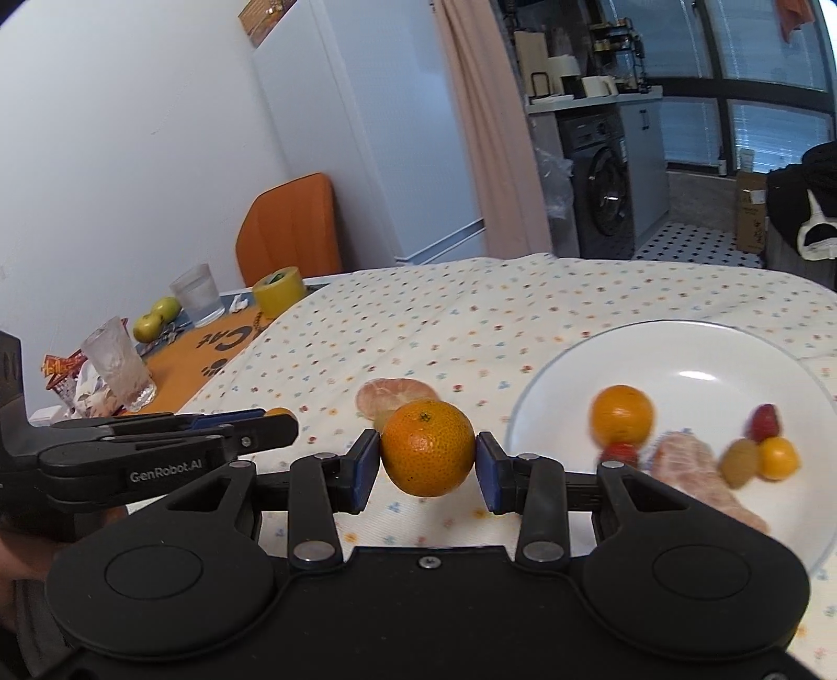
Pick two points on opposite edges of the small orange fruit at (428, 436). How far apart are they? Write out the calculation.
Actual size ≈ 3.5 cm
Opposite edges: (428, 399), (428, 496)
Size in pixels = 496 − 399 = 97 px
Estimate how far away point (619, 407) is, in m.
0.197
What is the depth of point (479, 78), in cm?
96.5
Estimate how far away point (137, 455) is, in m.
0.111
